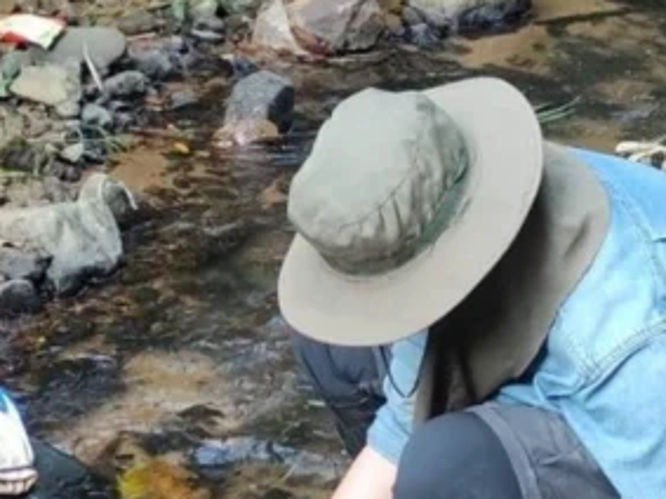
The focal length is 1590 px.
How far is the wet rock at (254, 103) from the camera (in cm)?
441.8
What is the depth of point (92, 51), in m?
4.57
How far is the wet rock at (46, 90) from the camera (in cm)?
432.8
